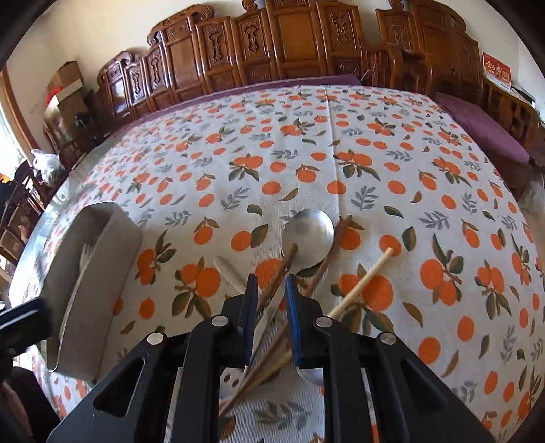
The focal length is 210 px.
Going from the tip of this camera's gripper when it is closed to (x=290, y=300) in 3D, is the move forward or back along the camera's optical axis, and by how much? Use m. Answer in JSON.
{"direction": "back", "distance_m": 0.032}

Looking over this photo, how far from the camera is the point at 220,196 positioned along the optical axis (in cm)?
23.2

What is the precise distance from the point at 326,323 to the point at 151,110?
5.526 feet

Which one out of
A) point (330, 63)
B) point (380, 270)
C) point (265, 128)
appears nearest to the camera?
point (380, 270)

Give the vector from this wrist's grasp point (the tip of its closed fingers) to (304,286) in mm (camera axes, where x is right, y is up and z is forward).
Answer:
(24, -6, 23)

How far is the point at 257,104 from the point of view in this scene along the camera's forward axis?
1.342 ft

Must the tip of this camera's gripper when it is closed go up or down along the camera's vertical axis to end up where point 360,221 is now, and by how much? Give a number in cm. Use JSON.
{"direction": "up", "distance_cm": 4.4}

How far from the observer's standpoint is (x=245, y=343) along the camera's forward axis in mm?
70

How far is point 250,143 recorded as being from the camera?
294mm

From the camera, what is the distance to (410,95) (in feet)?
1.195

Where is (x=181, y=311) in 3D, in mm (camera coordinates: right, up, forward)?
(-76, -69, 156)

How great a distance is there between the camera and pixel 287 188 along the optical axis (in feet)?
0.718

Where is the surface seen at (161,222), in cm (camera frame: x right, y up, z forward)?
(-13.2, 1.0, 22.8)

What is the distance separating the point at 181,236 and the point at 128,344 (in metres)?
0.126

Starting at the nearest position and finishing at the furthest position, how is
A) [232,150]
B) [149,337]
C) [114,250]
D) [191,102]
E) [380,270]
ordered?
[149,337], [380,270], [114,250], [232,150], [191,102]

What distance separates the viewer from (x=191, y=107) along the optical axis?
53.1cm

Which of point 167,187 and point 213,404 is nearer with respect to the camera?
point 213,404

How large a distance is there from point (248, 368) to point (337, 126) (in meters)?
0.328

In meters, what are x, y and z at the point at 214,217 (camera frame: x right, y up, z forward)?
(-0.059, 0.013, 0.213)

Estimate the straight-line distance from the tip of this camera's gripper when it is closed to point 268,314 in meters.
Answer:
0.029

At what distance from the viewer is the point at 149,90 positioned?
1.064 metres

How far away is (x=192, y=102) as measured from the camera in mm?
990

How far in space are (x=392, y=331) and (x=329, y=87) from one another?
1.753 ft

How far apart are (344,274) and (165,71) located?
61.15 inches

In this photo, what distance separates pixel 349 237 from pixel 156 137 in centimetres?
50.2

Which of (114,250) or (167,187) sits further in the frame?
(167,187)

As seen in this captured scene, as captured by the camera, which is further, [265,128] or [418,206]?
[265,128]
